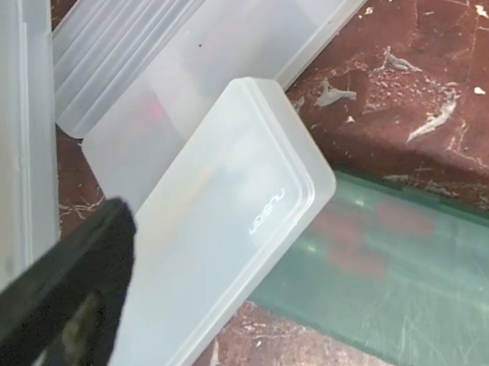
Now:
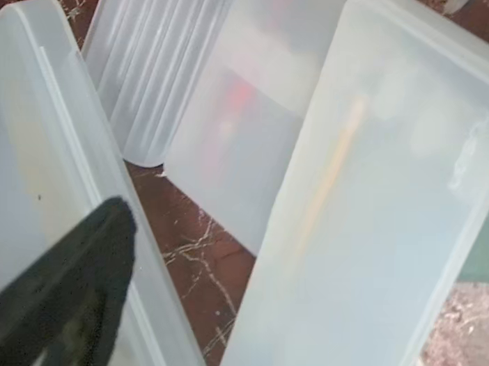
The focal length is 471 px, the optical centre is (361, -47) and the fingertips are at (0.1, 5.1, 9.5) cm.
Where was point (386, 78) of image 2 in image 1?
[239, 142]
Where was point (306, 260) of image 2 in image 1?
[156, 251]
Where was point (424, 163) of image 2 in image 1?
[242, 209]
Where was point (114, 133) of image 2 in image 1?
[56, 102]
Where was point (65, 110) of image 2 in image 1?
[25, 74]
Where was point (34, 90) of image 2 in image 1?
[9, 51]
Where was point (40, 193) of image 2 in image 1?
out of view
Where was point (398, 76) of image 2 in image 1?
[246, 144]
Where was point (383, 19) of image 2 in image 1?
[248, 101]
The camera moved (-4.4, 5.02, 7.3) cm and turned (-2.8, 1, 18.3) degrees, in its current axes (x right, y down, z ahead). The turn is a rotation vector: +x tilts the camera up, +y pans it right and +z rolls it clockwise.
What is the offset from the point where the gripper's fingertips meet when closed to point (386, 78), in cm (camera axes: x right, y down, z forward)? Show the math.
In image 1: (239, 142)
Lens distortion: small
Without the rotation = (239, 142) rotated by (2.8, -1, -18.3) degrees = (294, 146)
Parallax in x = 294 − 386 = -92 px
Pixels from centre = 294 − 361 = -67 px
Depth = (focal length × move right − pixels from centre × move ahead) / parallax = (471 × (-4.4) − (-67) × 7.3) / (-92) = (-2072.4 − (-489.1)) / (-92) = -1583.3 / (-92) = 17.2 cm
Right of the camera ≈ 0.9 cm
Down from the camera ≈ 4.2 cm
Offset = (right, down, depth) − fingertips = (0.9, 4.2, 17.2) − (0.1, 5.1, 9.5) = (0.8, -0.9, 7.7) cm
Would closing now pinch that exact spot? no
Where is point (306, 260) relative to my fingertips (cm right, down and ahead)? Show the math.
In image 1: (156, 251)
Lens distortion: small, but non-square pixels can throw off triangulation
Depth ≈ 18.7 cm
Right of the camera ≈ -2.2 cm
Down from the camera ≈ 11.4 cm
Offset = (right, down, depth) − fingertips = (-2.2, 11.4, 18.7) − (0.1, 5.1, 9.5) = (-2.3, 6.3, 9.2) cm
Would closing now pinch that exact spot? no
